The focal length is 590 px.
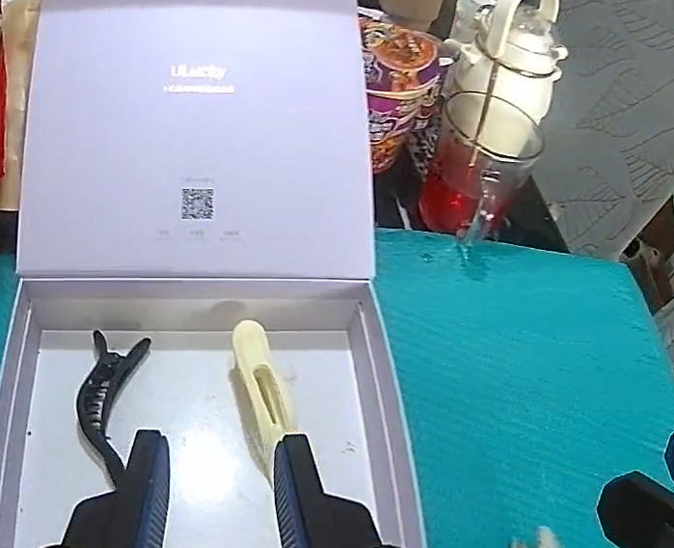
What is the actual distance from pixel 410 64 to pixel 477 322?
0.737 feet

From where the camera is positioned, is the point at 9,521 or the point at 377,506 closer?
the point at 9,521

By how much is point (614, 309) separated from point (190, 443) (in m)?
0.364

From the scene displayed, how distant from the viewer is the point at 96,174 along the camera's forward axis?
0.336 metres

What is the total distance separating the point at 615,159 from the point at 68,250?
2.209 feet

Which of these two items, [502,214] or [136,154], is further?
[502,214]

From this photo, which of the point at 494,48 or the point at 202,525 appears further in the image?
the point at 494,48

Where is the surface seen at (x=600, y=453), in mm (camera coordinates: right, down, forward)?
(198, 126, 391)

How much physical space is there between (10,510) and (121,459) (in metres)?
0.074

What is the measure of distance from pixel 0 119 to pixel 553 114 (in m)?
0.734

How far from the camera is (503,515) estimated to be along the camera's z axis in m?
0.350

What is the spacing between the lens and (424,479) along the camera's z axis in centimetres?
35.5

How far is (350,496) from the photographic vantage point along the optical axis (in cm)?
33.6

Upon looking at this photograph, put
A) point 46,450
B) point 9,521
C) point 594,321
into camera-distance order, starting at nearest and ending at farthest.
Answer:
point 9,521 → point 46,450 → point 594,321

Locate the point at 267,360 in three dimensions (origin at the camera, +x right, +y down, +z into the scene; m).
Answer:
(-0.041, 0.051, 0.348)

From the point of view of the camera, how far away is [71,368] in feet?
1.136

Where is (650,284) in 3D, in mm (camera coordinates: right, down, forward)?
(932, 20, 1573)

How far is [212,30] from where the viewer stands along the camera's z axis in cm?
36.5

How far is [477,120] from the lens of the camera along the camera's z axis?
0.481 metres

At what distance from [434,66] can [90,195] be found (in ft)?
1.027

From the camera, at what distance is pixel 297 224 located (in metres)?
0.363

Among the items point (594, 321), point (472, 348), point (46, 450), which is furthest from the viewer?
point (594, 321)

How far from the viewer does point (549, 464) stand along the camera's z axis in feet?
1.242
